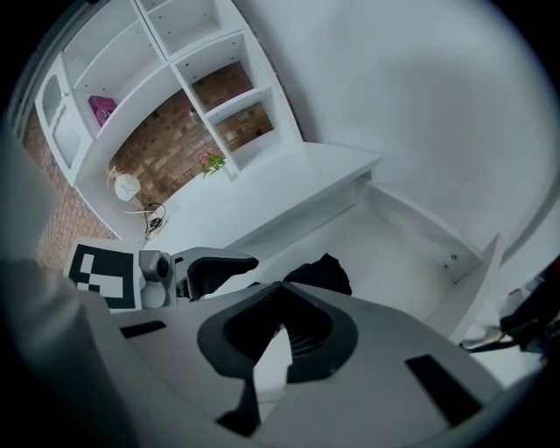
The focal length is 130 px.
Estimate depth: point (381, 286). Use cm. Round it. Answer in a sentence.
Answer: Point (381, 286) is at a depth of 19 centimeters.
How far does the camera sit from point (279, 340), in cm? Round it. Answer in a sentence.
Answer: In this image, the depth of point (279, 340) is roughly 19 centimeters.
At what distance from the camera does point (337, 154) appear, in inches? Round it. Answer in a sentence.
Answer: The distance between the lens and point (337, 154) is 12 inches.
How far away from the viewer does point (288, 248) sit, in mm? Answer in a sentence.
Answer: The camera is separated from point (288, 248) by 337 millimeters.
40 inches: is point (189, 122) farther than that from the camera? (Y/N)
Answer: N
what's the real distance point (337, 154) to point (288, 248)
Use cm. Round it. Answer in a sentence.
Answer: Between point (337, 154) and point (288, 248), the distance is 27 centimeters.
